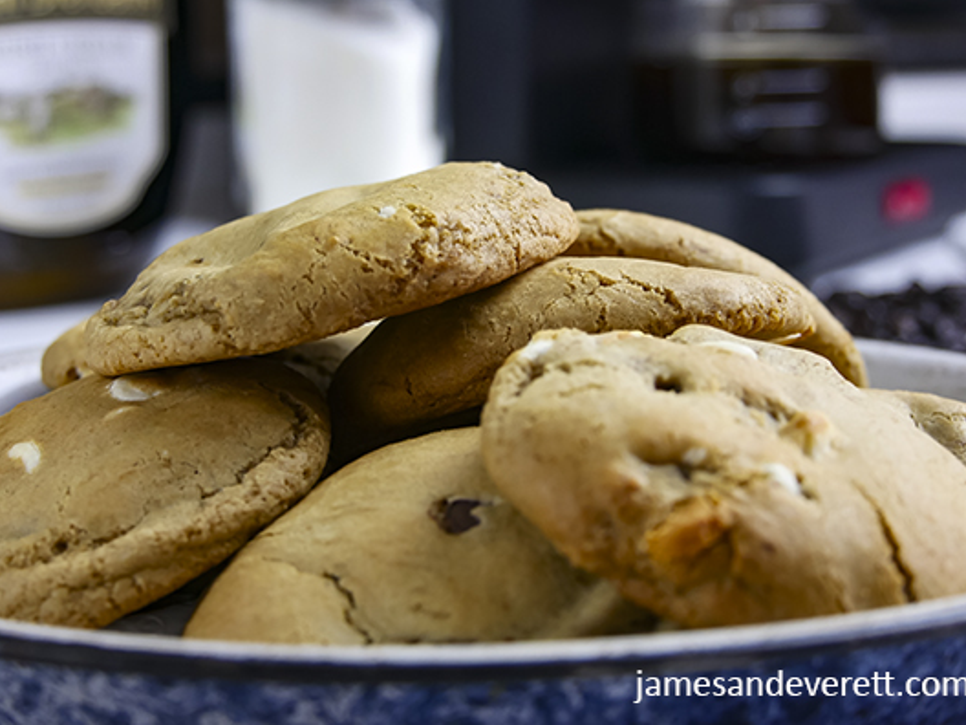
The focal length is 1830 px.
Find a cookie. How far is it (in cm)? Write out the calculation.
Pixel: (332, 266)
Endpoints: (86, 335), (566, 204)
Span in the image = sqrt((566 - 86)^2 + (335 - 204)^2) = 498 px
Physical span ≈ 8.2 cm
Distance = focal length * physical span / span in the image = 1830 * 8.2 / 498 = 30.1 cm
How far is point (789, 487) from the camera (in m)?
0.253
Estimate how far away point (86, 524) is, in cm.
28.8
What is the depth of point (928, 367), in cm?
37.9
